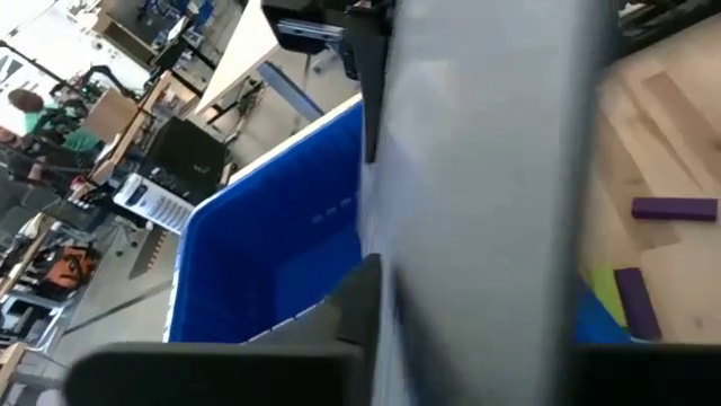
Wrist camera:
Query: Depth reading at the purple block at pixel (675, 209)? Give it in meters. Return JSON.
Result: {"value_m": 0.43}
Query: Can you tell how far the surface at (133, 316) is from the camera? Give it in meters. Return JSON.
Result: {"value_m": 3.07}
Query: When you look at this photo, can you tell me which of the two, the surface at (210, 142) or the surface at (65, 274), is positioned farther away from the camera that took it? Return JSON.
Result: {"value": "surface at (65, 274)"}
